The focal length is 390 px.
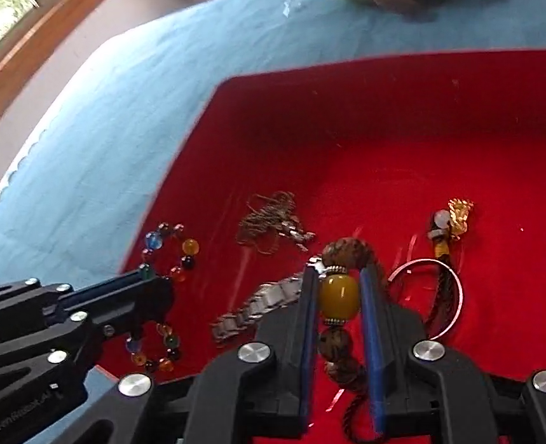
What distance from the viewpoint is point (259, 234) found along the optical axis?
11.05 inches

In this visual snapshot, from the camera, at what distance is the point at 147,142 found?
17.16 inches

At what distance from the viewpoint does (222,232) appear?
0.301 metres

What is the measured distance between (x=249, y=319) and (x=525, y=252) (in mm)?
171

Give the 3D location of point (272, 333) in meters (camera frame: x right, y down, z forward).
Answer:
(-0.001, 0.027, 0.092)

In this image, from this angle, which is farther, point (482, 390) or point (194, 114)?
point (194, 114)

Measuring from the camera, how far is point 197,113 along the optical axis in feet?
1.363

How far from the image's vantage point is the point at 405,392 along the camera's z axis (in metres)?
0.069

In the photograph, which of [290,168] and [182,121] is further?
[182,121]

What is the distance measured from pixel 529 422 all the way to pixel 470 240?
0.558 ft

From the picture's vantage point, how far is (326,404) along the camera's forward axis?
7.92 inches

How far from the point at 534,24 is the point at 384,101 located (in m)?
0.179

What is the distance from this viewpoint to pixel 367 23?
36.2 centimetres

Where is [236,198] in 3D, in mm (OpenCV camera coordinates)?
(-30, -19, 313)

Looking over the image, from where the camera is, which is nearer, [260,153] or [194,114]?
[260,153]

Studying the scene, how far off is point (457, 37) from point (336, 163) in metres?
0.167

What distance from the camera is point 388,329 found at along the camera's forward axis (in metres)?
0.085

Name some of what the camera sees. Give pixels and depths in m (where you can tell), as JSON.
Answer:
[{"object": "dark cord", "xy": [447, 247]}, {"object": "multicoloured bead bracelet", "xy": [177, 253]}, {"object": "yellow bead", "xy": [339, 296], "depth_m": 0.109}, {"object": "metal watch band", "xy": [253, 310]}]
